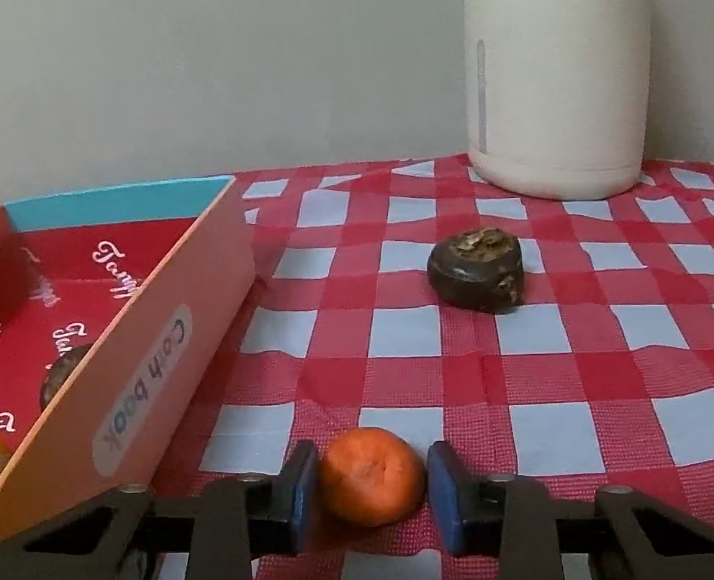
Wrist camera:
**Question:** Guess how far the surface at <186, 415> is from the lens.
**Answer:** 19.8 cm

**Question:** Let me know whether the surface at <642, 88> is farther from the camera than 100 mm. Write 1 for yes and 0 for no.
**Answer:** 1

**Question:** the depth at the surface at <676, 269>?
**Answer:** 25.1 cm

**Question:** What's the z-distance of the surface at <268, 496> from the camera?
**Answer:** 10.3 cm

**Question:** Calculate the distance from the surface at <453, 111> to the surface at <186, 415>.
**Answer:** 35.3 cm

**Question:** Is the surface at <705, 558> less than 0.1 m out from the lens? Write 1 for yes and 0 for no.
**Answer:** 1

